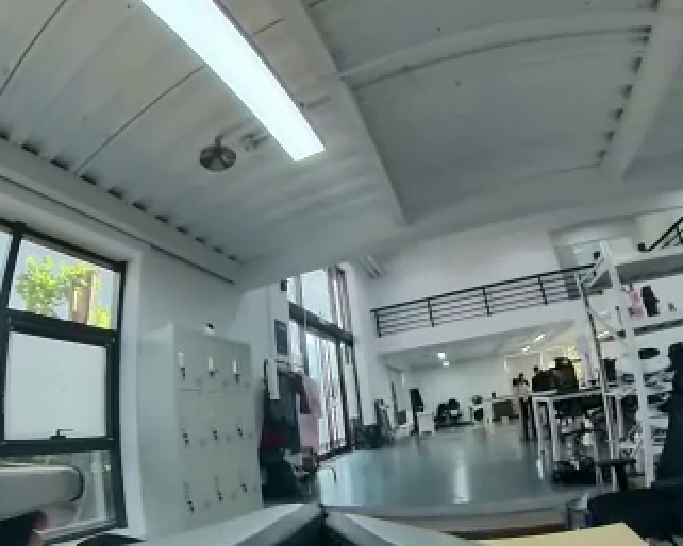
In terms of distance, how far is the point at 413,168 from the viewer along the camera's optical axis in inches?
94.29

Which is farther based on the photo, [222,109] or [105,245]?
[105,245]

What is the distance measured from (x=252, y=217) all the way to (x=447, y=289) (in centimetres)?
299.6

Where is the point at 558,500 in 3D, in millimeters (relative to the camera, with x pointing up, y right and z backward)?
(-1492, 1557, -1619)

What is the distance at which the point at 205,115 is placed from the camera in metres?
1.741

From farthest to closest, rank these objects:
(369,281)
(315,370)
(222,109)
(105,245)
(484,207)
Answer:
1. (369,281)
2. (315,370)
3. (484,207)
4. (105,245)
5. (222,109)

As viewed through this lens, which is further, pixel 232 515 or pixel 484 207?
pixel 484 207

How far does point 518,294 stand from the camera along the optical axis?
417.2 centimetres

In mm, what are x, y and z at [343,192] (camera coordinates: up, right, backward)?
(632, 17, -2555)

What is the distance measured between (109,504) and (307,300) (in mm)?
3297

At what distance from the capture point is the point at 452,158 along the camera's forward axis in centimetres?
230.6

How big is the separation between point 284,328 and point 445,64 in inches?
126.49

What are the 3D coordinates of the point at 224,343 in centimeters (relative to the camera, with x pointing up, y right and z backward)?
(-51.6, -90.3, -233.4)

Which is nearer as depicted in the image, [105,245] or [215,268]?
[105,245]

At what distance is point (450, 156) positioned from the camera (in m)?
2.285

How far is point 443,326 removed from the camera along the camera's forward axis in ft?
14.246

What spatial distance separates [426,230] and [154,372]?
7.859 ft

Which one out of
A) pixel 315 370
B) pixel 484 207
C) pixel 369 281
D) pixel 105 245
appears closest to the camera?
pixel 105 245

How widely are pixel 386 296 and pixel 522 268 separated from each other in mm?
2004

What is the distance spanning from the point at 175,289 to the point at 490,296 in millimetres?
3878

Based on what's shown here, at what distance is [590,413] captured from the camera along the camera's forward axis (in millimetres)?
3144

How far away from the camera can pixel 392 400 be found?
4373mm

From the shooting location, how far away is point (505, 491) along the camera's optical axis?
1996 millimetres
